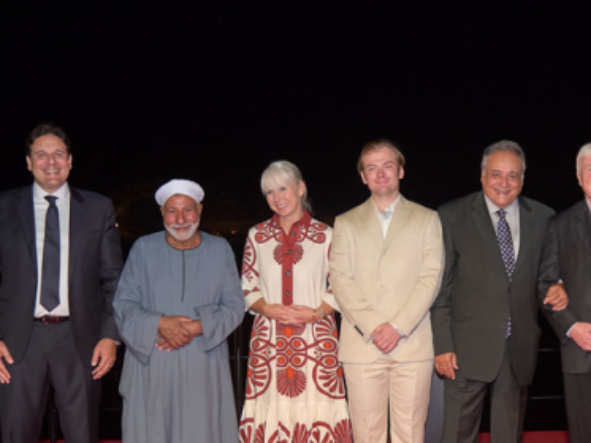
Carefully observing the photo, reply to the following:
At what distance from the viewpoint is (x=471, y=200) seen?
364 centimetres

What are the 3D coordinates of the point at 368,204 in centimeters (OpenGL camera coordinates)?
(31, 7, -361)

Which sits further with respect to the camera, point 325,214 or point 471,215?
point 325,214

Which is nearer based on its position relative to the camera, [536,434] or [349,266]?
[349,266]

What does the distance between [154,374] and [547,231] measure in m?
1.76

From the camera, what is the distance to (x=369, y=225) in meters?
3.58

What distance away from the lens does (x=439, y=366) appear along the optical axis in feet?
11.7

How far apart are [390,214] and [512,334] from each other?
73cm

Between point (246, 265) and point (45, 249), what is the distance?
81cm

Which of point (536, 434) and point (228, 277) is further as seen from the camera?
point (536, 434)

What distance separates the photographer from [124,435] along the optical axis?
357 cm

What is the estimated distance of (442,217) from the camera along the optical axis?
367 centimetres

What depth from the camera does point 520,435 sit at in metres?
3.59

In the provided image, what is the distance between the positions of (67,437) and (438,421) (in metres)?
1.59

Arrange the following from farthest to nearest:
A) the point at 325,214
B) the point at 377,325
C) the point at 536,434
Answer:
1. the point at 325,214
2. the point at 536,434
3. the point at 377,325

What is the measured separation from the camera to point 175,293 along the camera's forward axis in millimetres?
3636

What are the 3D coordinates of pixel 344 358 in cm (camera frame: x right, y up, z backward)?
(21, -57, -354)

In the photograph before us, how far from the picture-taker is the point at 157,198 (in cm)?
387

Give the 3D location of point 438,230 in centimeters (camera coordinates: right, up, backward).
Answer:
(60, -4, -357)

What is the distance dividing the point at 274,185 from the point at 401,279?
2.16 feet

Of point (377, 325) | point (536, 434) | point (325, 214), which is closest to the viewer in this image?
point (377, 325)

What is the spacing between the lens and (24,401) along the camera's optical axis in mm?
3544

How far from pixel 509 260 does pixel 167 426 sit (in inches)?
62.1
